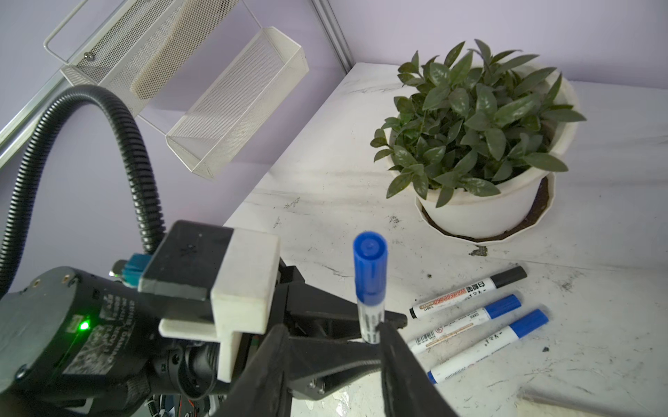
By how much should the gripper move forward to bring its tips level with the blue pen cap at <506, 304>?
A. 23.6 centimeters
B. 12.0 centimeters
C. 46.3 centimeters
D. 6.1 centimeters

B

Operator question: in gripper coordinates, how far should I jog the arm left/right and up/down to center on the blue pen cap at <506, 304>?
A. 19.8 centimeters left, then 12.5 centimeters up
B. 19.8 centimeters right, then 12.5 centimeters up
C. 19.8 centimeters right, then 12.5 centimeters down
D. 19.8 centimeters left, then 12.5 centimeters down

C

